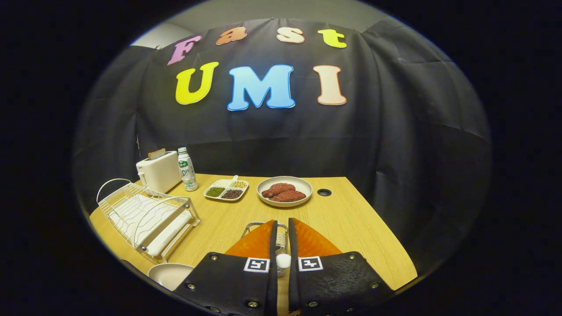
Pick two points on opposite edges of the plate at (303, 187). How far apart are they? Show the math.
Actual span ≈ 20.3 cm
Opposite edges: (257, 191), (311, 191)
Apparent span = 311 - 257 = 54 px
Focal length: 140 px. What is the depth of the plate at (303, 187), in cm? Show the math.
Distance from the camera = focal length * actual span / apparent span = 140 * 20.3 / 54 = 52.6 cm
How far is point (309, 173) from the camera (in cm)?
80.1
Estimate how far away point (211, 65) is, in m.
0.574
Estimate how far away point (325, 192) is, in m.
0.524
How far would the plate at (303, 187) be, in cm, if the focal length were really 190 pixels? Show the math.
Distance from the camera = focal length * actual span / apparent span = 190 * 20.3 / 54 = 71.4 cm
